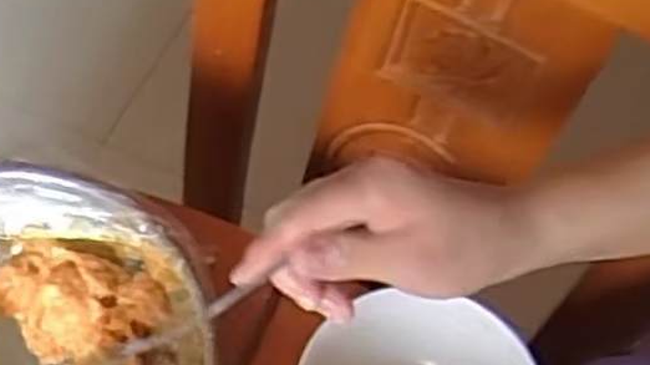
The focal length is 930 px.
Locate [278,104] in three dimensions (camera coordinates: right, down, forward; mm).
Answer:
(-38, -62, 755)

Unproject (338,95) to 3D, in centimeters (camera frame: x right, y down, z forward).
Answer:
(0.8, -6.6, 73.0)

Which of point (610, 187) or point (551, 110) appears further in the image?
point (551, 110)

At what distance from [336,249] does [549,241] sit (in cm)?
9.9

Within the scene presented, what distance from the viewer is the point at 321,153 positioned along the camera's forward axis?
0.776 meters

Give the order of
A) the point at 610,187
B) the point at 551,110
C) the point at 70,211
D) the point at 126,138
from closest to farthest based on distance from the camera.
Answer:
the point at 610,187, the point at 70,211, the point at 551,110, the point at 126,138

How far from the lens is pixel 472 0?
61.1cm

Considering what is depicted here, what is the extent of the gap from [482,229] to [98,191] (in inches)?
9.82

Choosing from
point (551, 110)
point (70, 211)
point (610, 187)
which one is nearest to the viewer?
point (610, 187)

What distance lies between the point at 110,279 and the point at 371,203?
0.214 metres

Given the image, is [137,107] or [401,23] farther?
[137,107]

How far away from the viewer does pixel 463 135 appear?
69.2 cm

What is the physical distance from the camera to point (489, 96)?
0.660 metres

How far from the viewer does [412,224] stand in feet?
1.382

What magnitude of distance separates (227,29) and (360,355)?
0.970 feet

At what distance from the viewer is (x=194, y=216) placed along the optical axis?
0.619 m

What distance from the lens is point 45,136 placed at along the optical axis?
5.100 ft

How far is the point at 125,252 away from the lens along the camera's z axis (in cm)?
57.6

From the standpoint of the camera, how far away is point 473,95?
66.6 cm

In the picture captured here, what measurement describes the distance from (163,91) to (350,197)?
46.06 inches

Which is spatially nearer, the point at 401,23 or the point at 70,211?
the point at 70,211

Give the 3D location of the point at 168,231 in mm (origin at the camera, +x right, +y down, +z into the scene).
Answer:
(-98, 30, 581)

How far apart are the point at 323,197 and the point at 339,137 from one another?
0.339 m
